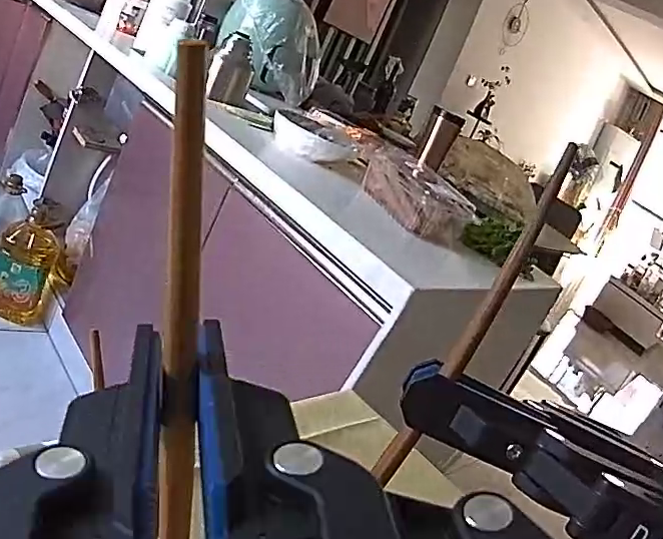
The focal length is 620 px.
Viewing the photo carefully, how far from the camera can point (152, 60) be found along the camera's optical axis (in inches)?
57.02

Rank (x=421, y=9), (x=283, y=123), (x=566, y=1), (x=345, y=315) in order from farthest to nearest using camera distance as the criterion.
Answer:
(x=566, y=1), (x=421, y=9), (x=283, y=123), (x=345, y=315)

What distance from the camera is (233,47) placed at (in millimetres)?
1338

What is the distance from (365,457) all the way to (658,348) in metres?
4.787

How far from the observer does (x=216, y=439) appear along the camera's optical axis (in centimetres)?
8.7

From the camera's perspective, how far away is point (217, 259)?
1.093 m

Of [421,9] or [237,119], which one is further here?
[421,9]

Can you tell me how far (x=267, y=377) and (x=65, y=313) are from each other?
80.0 centimetres

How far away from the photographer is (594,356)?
15.135 ft

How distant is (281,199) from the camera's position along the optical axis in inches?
38.48

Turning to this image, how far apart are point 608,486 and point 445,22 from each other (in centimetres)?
476.4

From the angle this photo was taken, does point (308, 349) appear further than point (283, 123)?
No

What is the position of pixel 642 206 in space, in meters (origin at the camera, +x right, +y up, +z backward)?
(3.491, 0.545, -6.199)

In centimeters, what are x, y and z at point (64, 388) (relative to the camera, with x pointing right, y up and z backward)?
(-66.7, -32.2, -146.5)

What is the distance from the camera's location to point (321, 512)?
0.246 feet

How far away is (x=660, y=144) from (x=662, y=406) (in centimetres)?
333.9

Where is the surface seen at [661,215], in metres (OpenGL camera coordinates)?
(3.641, 0.428, -6.017)

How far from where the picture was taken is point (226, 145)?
1.075m

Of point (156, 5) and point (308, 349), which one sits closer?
point (308, 349)

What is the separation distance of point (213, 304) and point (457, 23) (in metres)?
4.091

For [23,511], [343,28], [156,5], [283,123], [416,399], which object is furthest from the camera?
[343,28]

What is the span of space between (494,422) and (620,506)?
50 mm

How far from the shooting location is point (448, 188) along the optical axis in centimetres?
111.4
